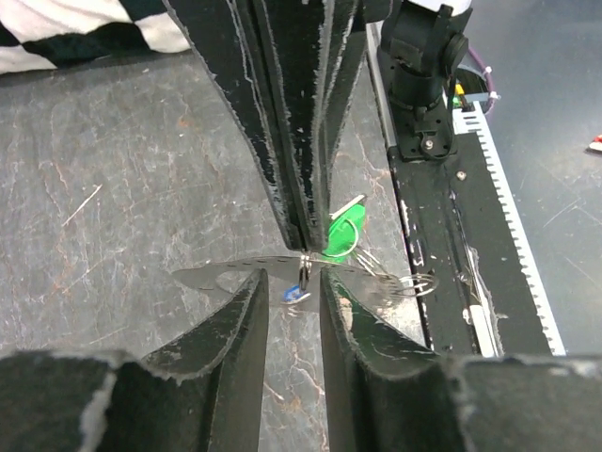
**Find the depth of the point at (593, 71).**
54.3 cm

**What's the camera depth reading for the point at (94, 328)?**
44.0 cm

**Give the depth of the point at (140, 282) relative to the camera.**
45.9 cm

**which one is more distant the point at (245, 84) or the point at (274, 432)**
the point at (274, 432)

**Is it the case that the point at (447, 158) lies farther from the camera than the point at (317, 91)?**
yes

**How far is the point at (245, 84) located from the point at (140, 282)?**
40.8 cm

